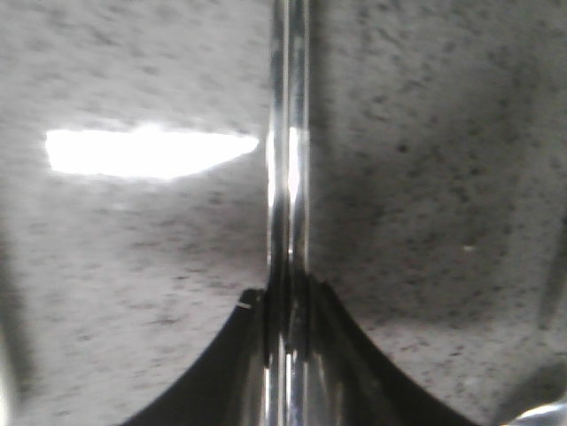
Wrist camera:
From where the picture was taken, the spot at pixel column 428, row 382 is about 6 in away.
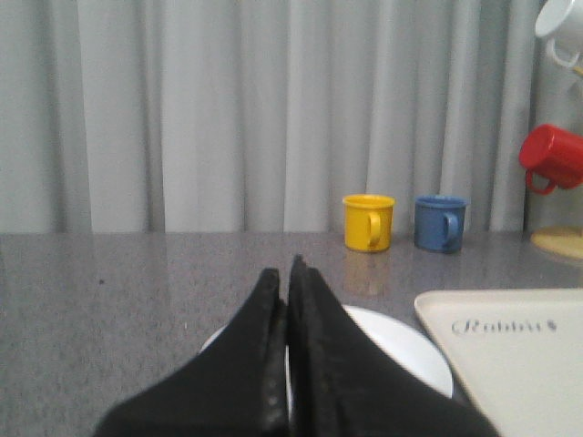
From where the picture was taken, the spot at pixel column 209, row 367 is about 3 in away.
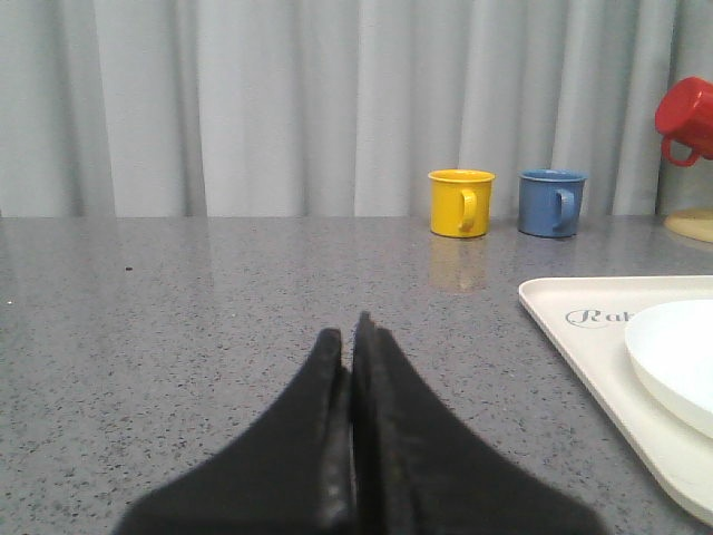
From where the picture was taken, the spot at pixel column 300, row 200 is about 29 in away.
